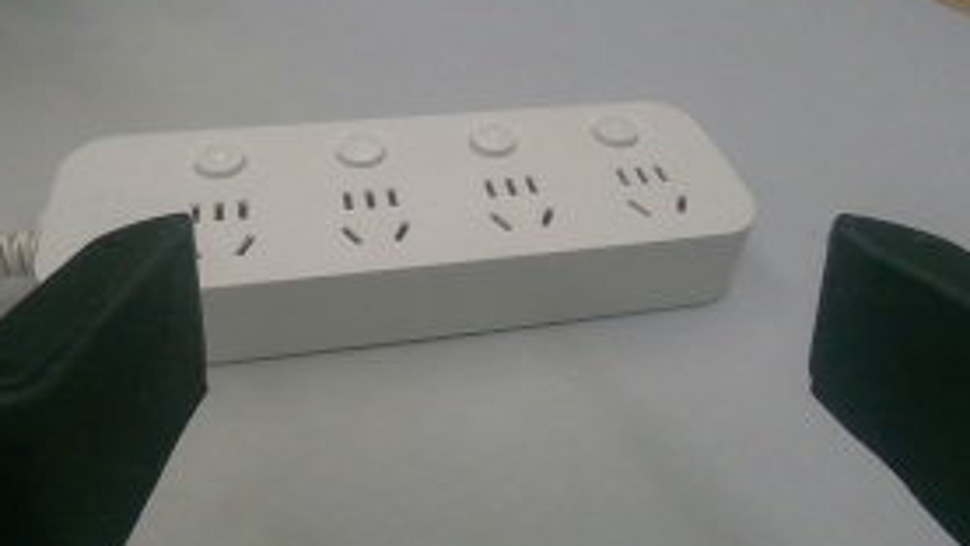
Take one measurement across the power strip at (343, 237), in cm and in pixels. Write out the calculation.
Real size: about 20.0 cm
Edge pixels: (35, 258), (755, 211)
Apparent size = sqrt((755 - 35)^2 + (258 - 211)^2) = 722 px
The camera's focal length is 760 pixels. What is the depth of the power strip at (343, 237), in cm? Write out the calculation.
Distance = focal length * real size / apparent size = 760 * 20.0 / 722 = 21.1 cm
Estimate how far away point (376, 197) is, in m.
0.219
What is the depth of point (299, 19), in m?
0.358
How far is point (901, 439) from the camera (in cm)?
8.0
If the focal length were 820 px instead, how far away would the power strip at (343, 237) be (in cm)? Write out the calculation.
Distance = focal length * real size / apparent size = 820 * 20.0 / 722 = 22.7 cm
